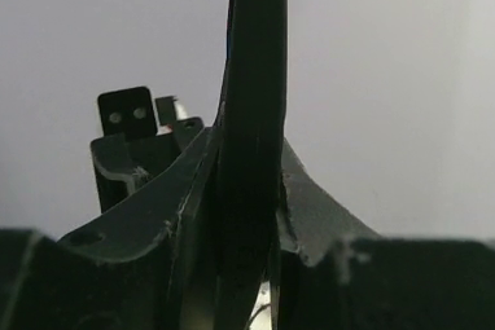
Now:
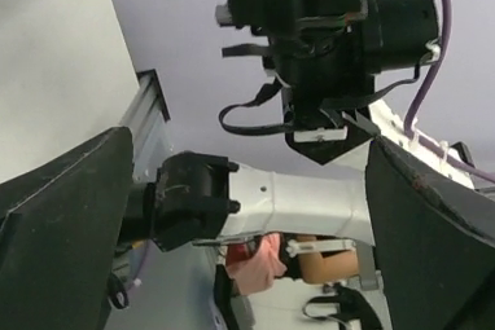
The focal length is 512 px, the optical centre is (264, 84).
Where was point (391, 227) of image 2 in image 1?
on the gripper
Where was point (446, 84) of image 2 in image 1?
hidden
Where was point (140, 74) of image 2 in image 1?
hidden
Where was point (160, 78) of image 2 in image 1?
hidden
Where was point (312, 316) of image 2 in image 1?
out of view
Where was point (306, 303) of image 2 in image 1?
out of view
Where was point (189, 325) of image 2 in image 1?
out of view
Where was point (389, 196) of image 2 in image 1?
on the gripper
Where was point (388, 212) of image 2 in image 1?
on the gripper
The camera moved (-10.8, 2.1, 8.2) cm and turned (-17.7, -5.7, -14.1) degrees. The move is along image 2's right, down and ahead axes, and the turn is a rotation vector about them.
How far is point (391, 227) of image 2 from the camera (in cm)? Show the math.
Same point in image 1: it moves with the camera, so can't triangulate
Depth by eye ≈ 11.8 cm
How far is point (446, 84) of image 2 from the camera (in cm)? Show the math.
Same point in image 1: hidden, so can't triangulate
Depth by eye ≈ 81.8 cm
